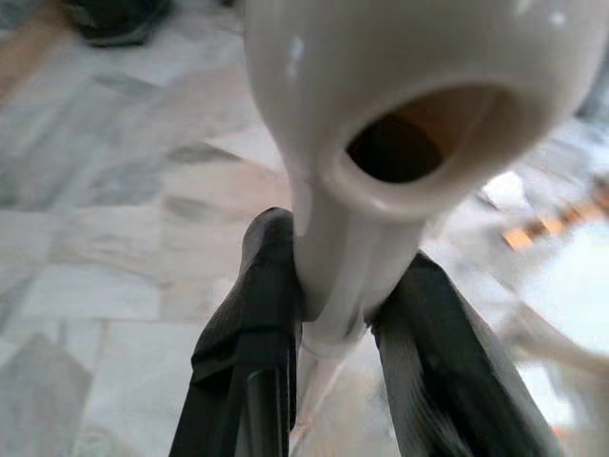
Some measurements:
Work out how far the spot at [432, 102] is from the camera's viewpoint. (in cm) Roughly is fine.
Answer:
The spot at [432, 102] sits about 7cm away.
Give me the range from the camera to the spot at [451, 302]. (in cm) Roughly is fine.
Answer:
Its depth is about 6cm.
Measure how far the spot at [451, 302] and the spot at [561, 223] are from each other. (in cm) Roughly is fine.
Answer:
It comes to 92cm.
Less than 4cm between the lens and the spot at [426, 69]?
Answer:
No.
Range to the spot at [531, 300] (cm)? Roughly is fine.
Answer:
Somewhere near 76cm.
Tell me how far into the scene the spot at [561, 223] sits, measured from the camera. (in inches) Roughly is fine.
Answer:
It's roughly 32in from the lens.
